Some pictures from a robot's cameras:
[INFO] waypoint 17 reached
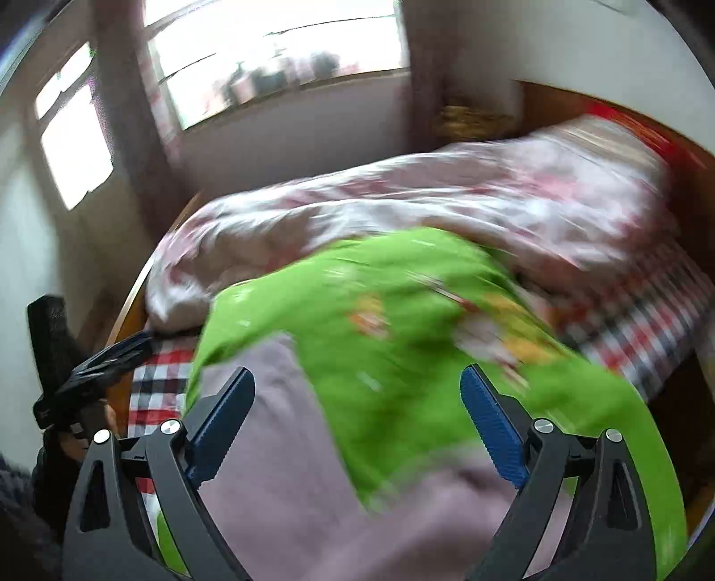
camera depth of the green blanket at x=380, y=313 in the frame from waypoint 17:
303 millimetres
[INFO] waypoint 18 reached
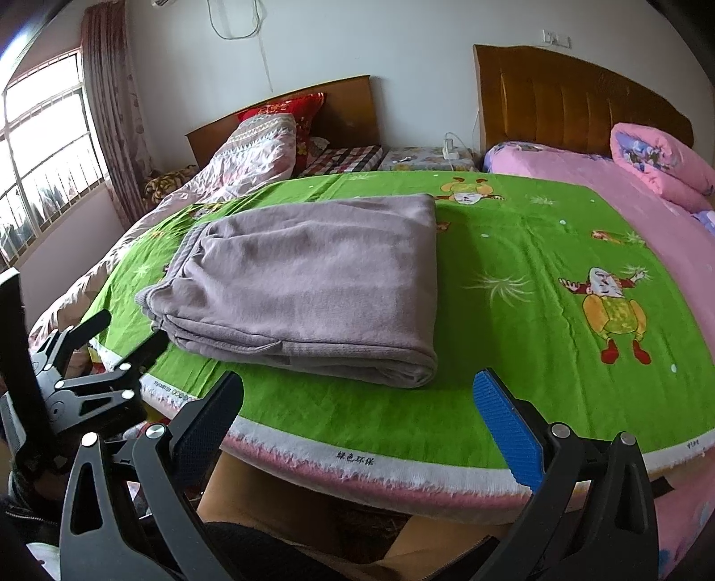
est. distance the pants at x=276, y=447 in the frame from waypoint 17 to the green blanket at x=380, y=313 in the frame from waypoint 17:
175 millimetres
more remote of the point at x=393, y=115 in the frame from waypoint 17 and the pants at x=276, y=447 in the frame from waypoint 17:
the point at x=393, y=115 in the frame from waypoint 17
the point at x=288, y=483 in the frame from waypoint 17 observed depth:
188 millimetres
